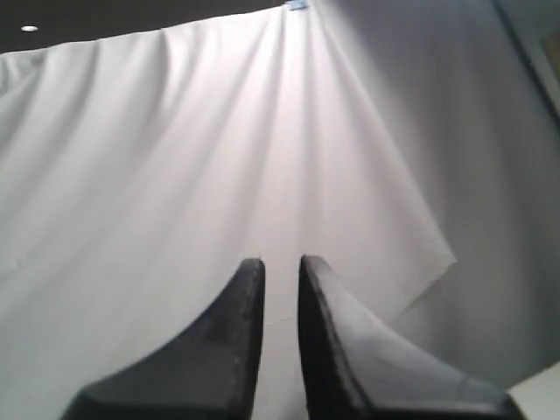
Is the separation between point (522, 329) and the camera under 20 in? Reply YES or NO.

NO

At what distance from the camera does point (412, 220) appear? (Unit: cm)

It's 99.0 cm away.

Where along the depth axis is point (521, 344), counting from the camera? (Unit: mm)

1046 mm, roughly.

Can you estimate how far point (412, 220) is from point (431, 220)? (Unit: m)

That's roughly 0.046 m.

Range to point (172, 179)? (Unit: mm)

Looks like 788 mm.

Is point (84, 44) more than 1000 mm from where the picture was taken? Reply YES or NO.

NO

